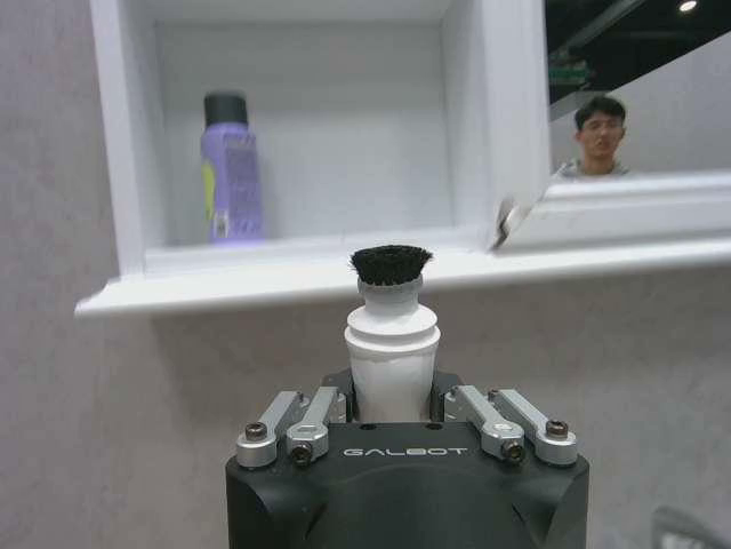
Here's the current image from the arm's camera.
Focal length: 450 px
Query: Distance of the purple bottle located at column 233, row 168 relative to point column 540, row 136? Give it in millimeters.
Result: They're about 237 mm apart.
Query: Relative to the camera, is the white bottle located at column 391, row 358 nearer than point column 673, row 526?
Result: yes
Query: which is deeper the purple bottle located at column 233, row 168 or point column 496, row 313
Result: Point column 496, row 313, it's more distant.
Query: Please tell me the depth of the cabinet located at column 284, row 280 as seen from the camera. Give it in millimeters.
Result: About 318 mm from the camera.
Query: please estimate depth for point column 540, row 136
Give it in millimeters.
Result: That's 342 mm.
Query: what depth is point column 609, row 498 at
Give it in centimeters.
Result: Roughly 50.0 cm from the viewpoint.
